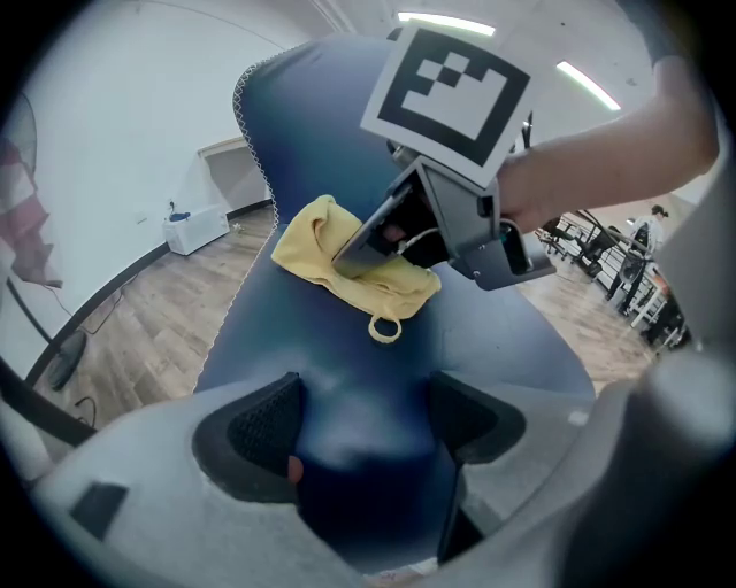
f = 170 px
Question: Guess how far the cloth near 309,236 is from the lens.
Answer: 6.1 inches

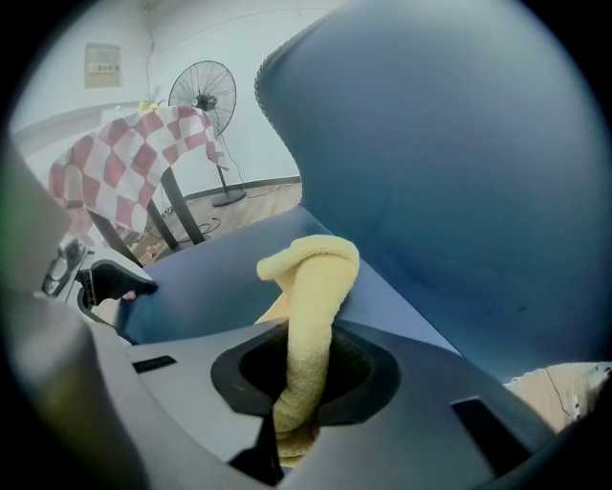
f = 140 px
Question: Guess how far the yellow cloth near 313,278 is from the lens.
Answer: 3.6 inches

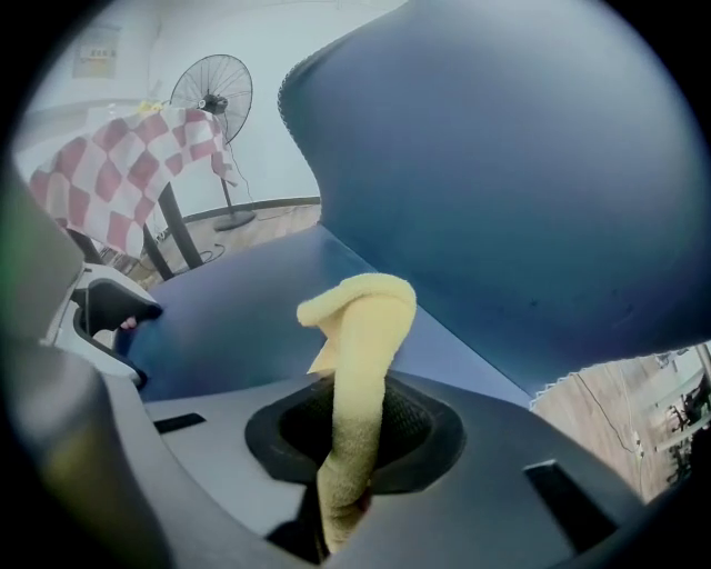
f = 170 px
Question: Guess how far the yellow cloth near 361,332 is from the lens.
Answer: 3.4 inches

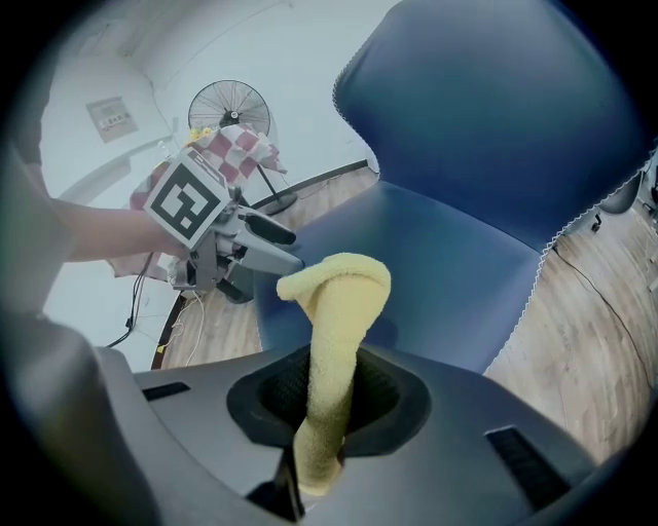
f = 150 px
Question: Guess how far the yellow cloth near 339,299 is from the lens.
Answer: 3.4 inches

